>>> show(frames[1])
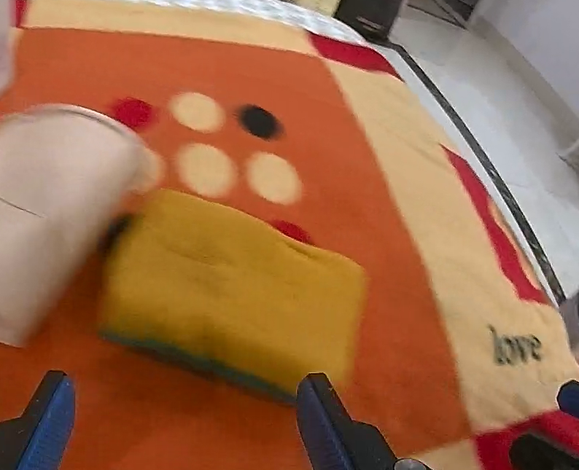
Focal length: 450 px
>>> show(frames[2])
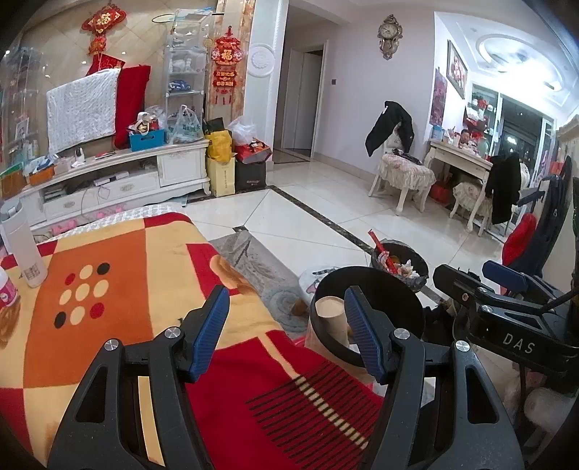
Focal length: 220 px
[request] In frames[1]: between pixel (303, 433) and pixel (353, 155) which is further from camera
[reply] pixel (353, 155)
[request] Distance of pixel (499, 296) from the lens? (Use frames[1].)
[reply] around 284 millimetres
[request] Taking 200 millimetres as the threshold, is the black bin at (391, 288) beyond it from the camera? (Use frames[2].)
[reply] yes
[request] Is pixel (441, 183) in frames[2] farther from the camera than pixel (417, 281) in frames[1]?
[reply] yes
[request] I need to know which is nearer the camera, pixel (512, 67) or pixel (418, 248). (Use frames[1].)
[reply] pixel (418, 248)
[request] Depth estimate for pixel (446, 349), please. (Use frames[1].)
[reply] around 236 millimetres
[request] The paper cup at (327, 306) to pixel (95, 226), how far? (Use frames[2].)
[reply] around 574 millimetres
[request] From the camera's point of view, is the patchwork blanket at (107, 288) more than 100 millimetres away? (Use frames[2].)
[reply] yes
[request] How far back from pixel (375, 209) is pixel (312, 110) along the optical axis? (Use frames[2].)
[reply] around 1704 millimetres
